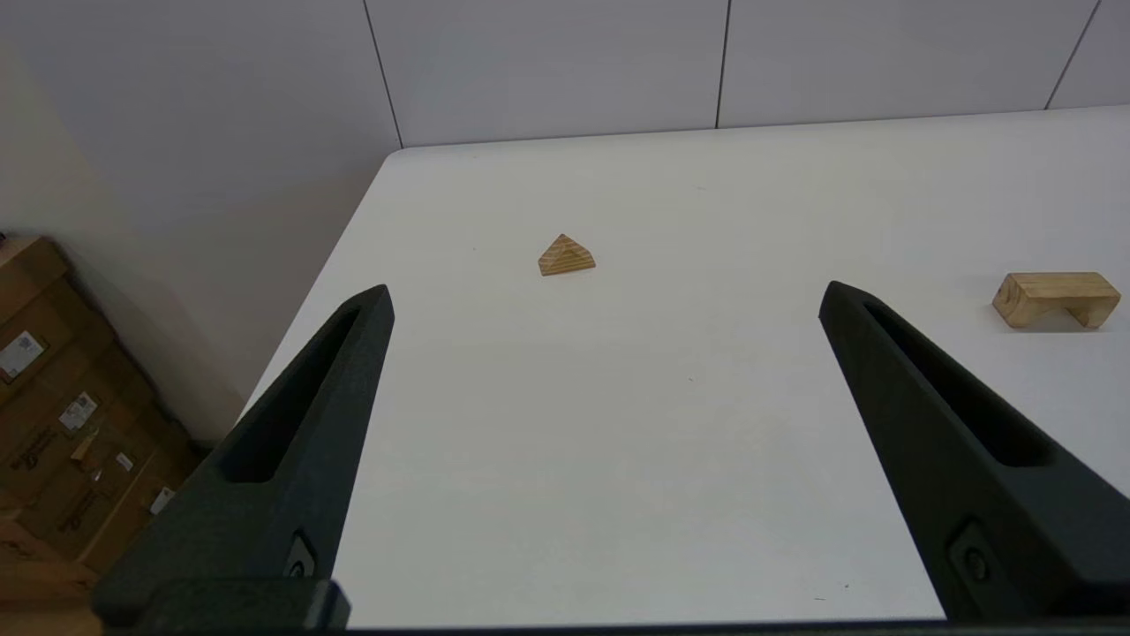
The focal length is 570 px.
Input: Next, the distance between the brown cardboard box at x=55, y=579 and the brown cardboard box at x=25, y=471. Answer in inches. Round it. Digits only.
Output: 10
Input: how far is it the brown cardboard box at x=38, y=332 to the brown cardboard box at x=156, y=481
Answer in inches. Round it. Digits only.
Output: 16
